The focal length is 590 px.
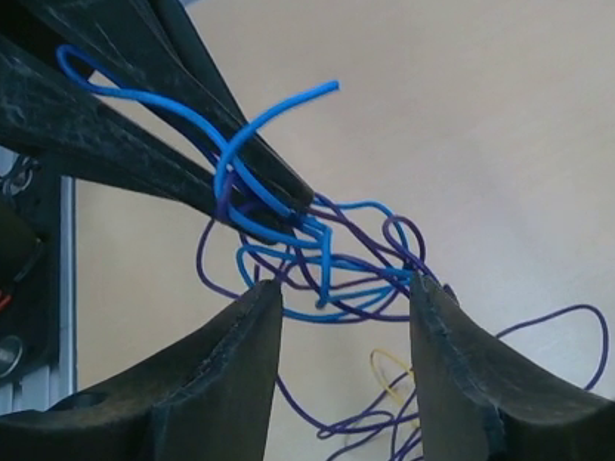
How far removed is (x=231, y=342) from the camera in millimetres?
101

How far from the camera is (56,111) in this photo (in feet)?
0.38

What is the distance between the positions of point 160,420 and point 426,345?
5.6 centimetres

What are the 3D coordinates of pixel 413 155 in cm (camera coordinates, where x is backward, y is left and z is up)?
(-38.2, -7.0, 4.9)

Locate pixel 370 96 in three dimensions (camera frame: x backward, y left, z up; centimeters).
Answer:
(-42.6, -4.7, 9.9)

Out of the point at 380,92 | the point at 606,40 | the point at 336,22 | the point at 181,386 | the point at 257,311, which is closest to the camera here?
the point at 181,386

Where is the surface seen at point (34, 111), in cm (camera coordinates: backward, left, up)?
(-11.5, 5.2, 2.3)

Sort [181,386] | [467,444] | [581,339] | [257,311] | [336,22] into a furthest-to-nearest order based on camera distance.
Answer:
1. [336,22]
2. [581,339]
3. [257,311]
4. [181,386]
5. [467,444]

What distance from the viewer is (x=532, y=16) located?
0.40 meters

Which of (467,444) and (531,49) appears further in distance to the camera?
(531,49)

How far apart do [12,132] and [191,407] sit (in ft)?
0.24

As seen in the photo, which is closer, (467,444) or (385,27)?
(467,444)

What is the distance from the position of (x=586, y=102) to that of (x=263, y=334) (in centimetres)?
31.1

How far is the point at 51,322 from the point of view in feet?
1.39

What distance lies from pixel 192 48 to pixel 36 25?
0.04 m

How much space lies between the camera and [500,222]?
332 mm

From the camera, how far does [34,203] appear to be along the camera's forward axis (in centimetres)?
49.6

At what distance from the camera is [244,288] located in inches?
15.05

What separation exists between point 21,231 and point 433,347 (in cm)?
42.1

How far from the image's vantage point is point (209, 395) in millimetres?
81

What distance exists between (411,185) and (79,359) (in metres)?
0.25

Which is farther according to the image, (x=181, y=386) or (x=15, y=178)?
(x=15, y=178)

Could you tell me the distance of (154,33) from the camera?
117 millimetres
